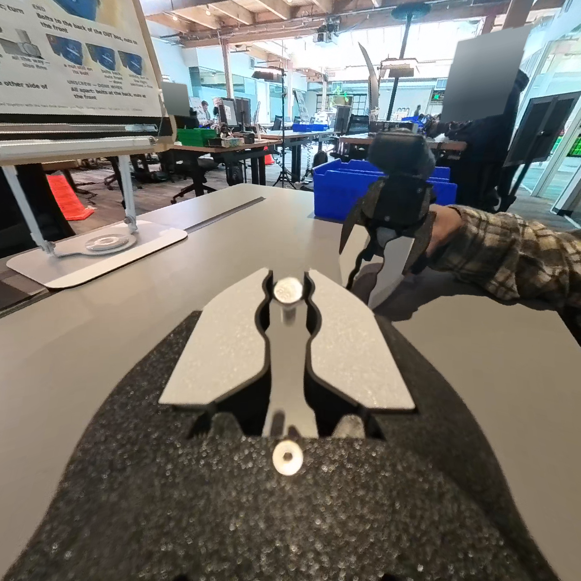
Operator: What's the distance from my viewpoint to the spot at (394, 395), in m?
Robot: 0.066 metres
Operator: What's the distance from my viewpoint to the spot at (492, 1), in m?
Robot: 4.464 metres
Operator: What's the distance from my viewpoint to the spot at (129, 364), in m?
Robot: 0.225 metres
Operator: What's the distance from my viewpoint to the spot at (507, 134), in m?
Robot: 1.441 metres
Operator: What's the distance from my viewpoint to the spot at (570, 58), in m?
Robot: 3.756 metres
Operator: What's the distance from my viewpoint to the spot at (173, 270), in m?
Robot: 0.366 metres
